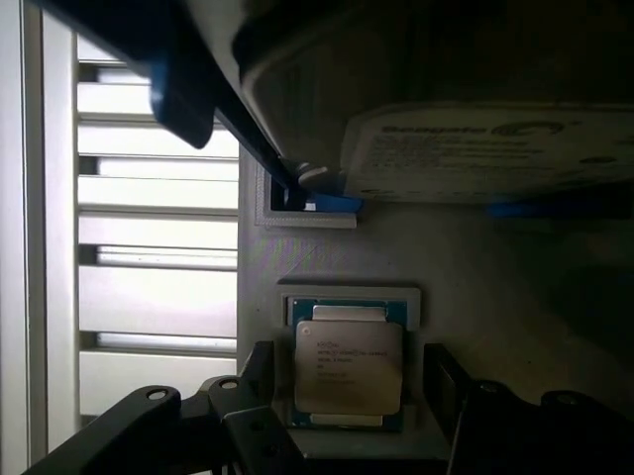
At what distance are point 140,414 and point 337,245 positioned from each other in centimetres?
9.9

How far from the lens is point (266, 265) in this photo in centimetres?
16.6

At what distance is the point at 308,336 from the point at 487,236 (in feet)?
0.278

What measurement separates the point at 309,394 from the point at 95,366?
0.335 ft

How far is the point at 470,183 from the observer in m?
0.096

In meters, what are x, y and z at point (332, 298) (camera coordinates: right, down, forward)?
(0.006, 0.023, 0.157)

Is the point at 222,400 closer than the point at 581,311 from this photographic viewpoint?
Yes

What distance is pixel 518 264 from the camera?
0.529ft

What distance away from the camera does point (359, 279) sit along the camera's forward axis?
16.4 cm

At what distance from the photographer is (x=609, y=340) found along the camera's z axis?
0.528 feet

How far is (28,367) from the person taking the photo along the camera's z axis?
178 millimetres

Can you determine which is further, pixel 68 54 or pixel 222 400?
pixel 68 54

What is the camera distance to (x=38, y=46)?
0.172 metres

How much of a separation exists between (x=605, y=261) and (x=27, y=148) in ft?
0.834

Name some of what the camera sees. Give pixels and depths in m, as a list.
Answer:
- cpu (350, 365): 0.153 m

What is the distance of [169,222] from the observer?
0.569ft

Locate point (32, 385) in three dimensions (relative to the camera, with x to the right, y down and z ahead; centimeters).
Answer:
(-13.2, 6.7, 18.0)

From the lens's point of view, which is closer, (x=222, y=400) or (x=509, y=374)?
(x=222, y=400)
